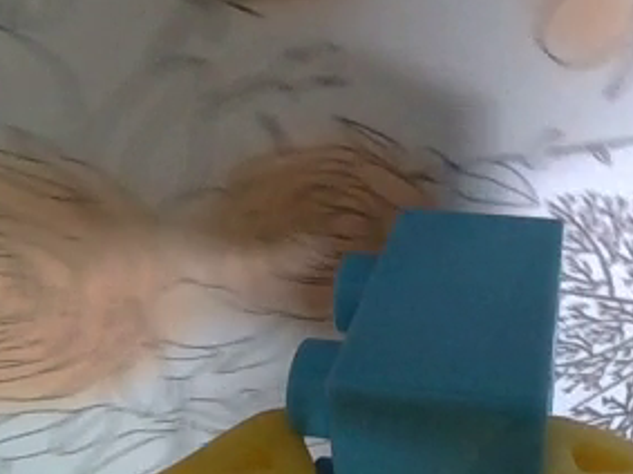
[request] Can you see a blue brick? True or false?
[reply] true
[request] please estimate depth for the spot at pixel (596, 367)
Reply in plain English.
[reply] It's roughly 5.0 in from the lens.
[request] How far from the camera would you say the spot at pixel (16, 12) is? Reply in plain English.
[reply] Somewhere near 3.8 in.
